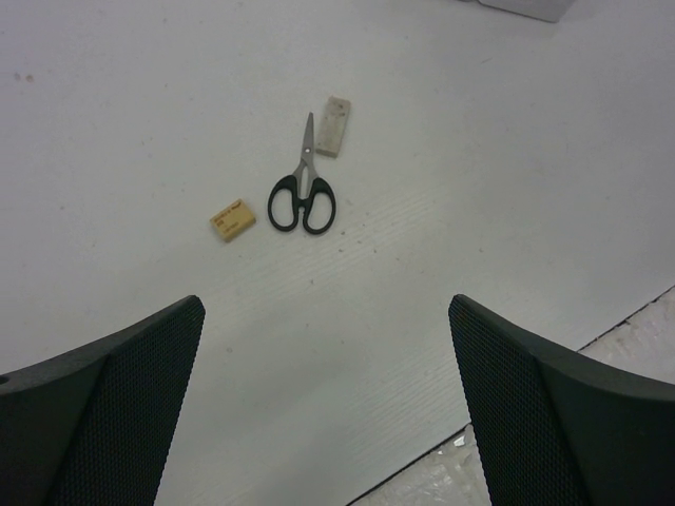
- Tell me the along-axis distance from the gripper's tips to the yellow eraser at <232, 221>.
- 16.8 centimeters
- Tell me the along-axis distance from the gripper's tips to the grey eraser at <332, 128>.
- 25.0 centimeters
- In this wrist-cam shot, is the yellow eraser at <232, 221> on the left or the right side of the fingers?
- left
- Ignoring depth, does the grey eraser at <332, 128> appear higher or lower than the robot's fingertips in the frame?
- higher
